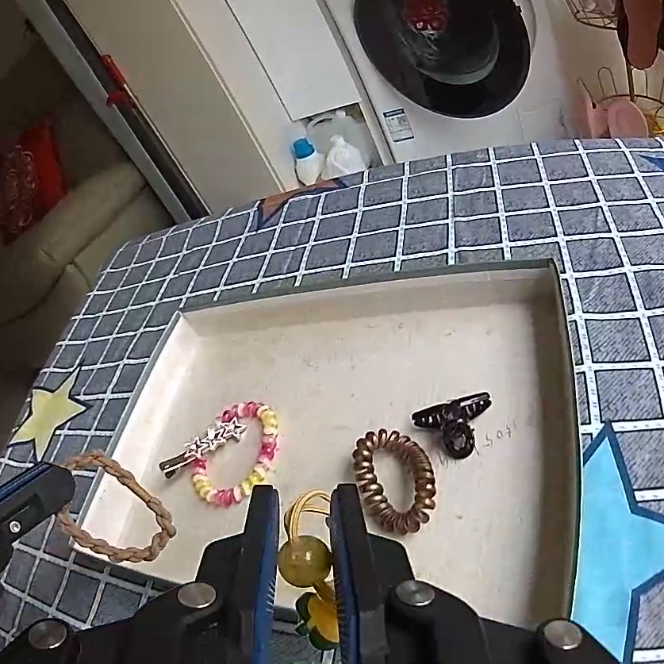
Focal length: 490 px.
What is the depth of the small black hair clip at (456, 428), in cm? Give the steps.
Actual size ≈ 3.1 cm
Edges: (449, 401), (465, 458)
Size in pixels = √((465 − 449)² + (458 − 401)²) = 59 px
Distance from the camera = focal length × actual size ÷ size in pixels = 490 × 3.1 ÷ 59 = 25.7 cm
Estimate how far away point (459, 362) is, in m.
0.281
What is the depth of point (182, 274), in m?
0.499
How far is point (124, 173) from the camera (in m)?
1.276
